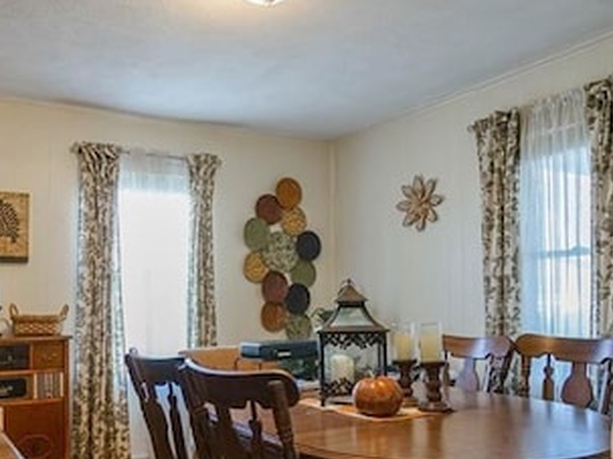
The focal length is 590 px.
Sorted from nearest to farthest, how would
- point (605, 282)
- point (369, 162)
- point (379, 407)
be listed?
point (379, 407) < point (605, 282) < point (369, 162)

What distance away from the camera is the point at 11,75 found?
3.12 meters

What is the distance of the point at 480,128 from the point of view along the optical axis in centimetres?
369

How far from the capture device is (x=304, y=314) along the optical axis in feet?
15.1

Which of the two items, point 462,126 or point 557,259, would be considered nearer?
point 557,259

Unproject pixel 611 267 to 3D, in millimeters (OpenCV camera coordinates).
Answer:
(1373, 193, 2968)

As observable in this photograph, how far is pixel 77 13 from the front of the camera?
249 centimetres

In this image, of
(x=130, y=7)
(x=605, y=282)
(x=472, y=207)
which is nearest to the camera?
(x=130, y=7)

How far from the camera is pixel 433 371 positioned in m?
2.24

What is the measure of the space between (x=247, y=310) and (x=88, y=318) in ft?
4.11

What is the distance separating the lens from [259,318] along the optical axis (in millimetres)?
4396

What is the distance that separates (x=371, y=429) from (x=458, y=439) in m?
0.27

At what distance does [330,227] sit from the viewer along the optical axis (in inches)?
191

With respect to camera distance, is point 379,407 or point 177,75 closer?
point 379,407

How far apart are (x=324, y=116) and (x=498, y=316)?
5.76ft

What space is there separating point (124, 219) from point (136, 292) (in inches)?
19.6

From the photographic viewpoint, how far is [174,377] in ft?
6.47

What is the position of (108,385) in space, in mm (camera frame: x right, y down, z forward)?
(-1258, 988, 3513)

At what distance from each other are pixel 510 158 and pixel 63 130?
106 inches

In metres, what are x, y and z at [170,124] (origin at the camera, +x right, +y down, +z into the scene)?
(-0.97, -0.73, 4.11)

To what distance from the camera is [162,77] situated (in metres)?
3.29

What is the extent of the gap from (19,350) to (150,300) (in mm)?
1009

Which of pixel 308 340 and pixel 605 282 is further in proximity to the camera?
pixel 308 340
